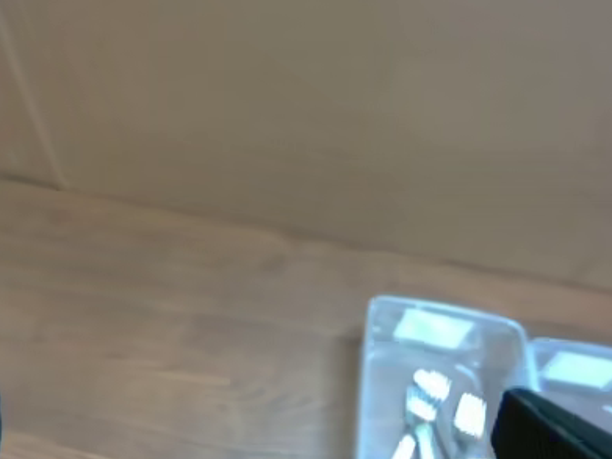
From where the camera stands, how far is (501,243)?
0.764 m

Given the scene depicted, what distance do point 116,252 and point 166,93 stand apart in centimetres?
26.3

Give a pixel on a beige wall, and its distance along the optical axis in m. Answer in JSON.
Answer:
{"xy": [295, 65], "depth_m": 0.574}

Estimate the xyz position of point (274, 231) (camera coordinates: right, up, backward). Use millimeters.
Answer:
(-52, -3, -810)

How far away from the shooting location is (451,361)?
0.704 m

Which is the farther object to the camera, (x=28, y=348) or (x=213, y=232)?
(x=213, y=232)

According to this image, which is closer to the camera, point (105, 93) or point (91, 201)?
point (105, 93)

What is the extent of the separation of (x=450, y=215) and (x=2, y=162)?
701 mm

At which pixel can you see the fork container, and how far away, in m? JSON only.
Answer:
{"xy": [384, 386], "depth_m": 0.671}

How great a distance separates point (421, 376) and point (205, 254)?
0.348 m

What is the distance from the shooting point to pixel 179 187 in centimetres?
76.4

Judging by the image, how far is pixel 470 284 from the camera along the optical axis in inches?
31.22

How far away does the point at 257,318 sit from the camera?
2.322 ft

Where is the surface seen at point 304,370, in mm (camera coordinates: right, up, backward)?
(-4, -184, -669)

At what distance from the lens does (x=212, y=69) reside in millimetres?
591

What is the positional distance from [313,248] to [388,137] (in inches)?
9.10

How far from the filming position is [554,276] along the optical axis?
0.808m

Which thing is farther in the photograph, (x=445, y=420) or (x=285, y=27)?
(x=445, y=420)

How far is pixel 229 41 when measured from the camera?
1.839 feet
